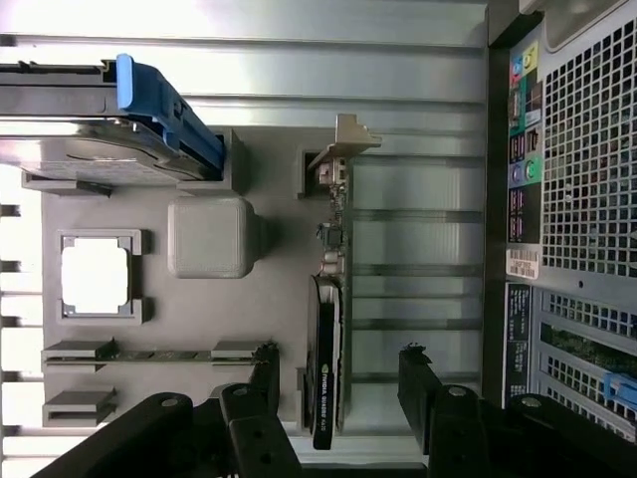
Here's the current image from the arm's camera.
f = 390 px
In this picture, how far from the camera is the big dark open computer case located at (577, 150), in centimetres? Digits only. 19.9
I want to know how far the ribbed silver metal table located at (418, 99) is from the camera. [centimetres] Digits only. 27.9
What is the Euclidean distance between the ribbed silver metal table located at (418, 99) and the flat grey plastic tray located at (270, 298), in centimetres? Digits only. 17.7
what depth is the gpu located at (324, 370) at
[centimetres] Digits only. 20.4
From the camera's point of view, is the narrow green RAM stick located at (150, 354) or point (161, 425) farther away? narrow green RAM stick located at (150, 354)
